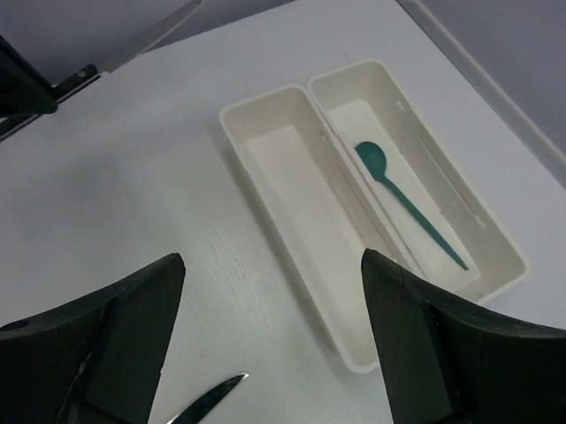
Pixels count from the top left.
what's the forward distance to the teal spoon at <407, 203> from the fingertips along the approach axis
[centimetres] 17
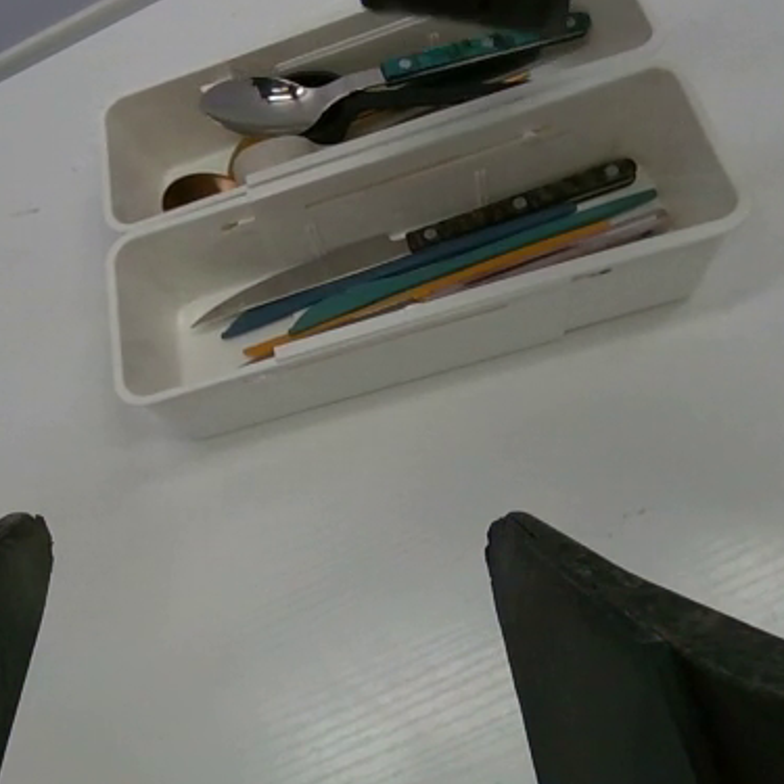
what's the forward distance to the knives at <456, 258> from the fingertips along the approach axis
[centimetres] 24
